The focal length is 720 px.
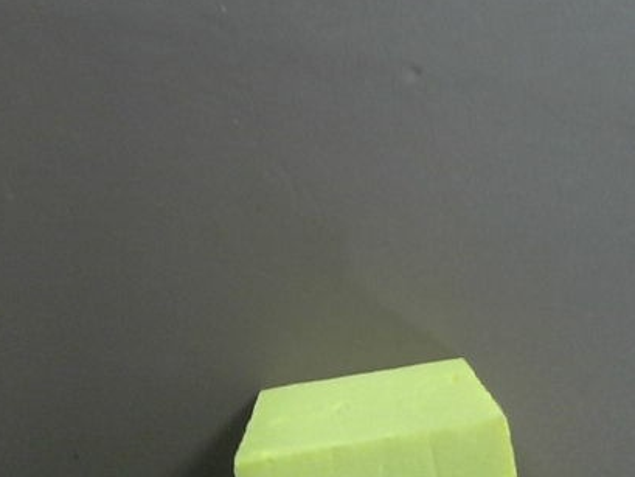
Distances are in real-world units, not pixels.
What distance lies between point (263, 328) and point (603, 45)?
5.18 inches

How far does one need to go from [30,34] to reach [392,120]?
0.109 metres

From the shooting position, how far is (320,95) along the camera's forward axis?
8.37 inches

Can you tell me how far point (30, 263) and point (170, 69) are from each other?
0.071m

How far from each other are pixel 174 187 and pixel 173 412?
0.067 m

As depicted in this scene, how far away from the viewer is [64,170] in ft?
0.710

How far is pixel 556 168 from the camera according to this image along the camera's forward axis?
8.33 inches

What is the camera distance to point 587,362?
215 mm

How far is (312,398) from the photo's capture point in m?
0.197

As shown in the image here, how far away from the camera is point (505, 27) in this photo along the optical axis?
210 mm

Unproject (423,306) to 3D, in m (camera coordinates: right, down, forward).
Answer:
(0.032, 0.020, 0.215)

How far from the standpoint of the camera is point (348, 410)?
18.0 centimetres

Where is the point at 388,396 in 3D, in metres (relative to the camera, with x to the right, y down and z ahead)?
(0.018, 0.040, 0.185)

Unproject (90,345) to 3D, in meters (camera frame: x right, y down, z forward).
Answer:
(-0.067, 0.032, 0.219)

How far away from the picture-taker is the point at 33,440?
0.726 feet

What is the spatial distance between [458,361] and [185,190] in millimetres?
95

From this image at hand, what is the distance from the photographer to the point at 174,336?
21.8cm

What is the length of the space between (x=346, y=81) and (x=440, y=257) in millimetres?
59
